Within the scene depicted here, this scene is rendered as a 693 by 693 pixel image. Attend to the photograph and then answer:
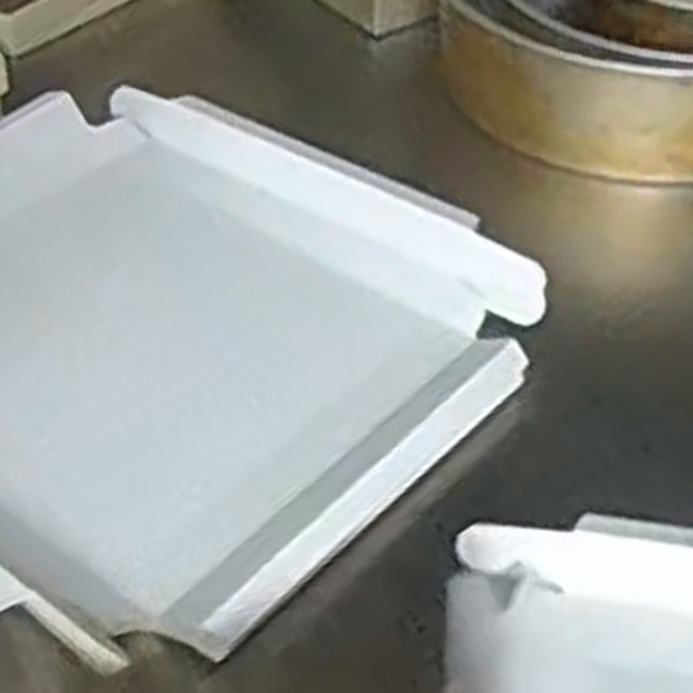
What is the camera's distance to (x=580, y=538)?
22.88 inches

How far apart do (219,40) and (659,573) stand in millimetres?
528

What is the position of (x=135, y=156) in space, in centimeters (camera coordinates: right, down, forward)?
(-12.0, -10.9, 77.7)

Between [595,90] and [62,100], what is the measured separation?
0.30 metres

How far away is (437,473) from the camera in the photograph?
623mm

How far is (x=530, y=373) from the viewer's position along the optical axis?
667 millimetres

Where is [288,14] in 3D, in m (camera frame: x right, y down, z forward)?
(-0.039, -0.225, 0.921)

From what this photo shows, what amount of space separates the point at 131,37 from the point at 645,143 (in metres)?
0.38

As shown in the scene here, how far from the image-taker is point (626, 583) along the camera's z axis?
57.6 cm

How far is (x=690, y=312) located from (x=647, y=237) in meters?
0.06

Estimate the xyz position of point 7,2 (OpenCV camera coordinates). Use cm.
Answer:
(-20.9, -21.2, 82.8)

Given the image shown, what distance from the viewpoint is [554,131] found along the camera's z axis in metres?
0.78

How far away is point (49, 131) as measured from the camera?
76.9 cm

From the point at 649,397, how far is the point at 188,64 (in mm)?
406

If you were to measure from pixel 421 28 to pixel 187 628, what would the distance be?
0.50 m

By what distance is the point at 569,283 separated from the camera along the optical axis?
81.6 cm

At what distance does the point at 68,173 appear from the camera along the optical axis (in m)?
0.76

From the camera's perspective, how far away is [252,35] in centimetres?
94.1
